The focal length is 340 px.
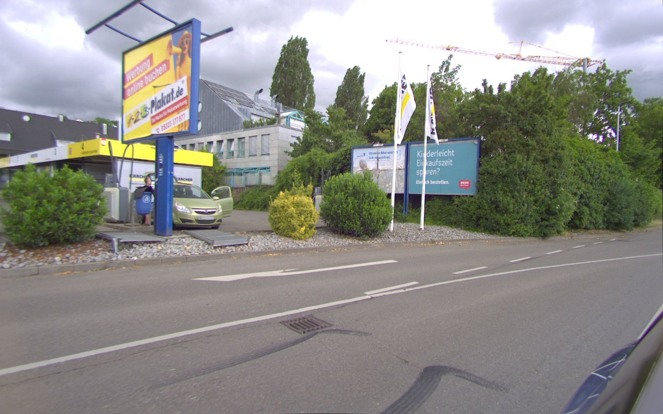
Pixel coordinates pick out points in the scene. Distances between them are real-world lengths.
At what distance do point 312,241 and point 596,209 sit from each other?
17572 millimetres

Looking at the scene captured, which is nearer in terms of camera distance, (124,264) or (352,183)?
(124,264)

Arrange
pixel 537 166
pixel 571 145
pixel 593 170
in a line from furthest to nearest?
pixel 593 170, pixel 571 145, pixel 537 166

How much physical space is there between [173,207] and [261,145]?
24539 millimetres

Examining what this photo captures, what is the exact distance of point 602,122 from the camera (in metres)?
27.2

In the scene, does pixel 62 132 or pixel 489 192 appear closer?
pixel 489 192

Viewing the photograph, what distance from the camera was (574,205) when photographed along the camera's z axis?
51.5 feet

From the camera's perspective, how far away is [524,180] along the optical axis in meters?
15.3

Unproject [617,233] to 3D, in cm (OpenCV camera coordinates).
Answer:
(1666, 168, 1967)

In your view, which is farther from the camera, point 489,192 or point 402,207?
point 402,207

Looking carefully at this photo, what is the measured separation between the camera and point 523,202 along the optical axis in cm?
1518

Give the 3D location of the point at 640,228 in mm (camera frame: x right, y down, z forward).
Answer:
(20585, 1614, 22488)

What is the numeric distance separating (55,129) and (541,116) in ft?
221

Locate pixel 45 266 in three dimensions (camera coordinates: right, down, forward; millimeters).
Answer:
(-5084, 1102, 6181)

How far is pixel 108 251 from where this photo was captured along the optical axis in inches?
286

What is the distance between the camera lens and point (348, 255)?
922cm

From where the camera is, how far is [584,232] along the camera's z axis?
1801cm

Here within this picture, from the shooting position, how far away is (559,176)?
1578cm

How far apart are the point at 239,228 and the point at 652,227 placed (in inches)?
1150

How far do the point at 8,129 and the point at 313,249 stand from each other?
60.9 m

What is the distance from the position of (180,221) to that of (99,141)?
10.6 m

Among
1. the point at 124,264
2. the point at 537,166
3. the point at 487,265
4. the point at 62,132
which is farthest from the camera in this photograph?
the point at 62,132

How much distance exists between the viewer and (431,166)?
1831cm
